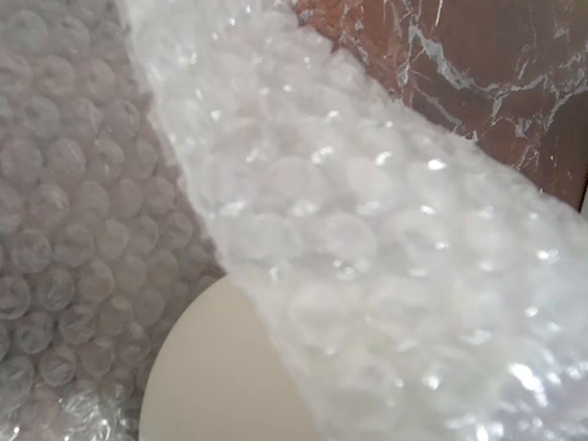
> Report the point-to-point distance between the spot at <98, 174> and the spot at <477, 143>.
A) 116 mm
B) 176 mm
B
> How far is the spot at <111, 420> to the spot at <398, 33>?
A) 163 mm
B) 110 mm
A
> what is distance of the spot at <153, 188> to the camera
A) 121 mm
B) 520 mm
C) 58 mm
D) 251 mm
A
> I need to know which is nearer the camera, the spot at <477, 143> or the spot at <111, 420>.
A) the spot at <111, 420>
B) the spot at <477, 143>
A
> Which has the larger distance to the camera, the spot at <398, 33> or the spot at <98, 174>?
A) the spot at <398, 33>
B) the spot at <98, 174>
A
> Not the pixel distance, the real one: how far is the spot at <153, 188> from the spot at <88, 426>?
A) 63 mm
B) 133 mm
A
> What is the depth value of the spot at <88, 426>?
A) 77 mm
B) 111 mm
B
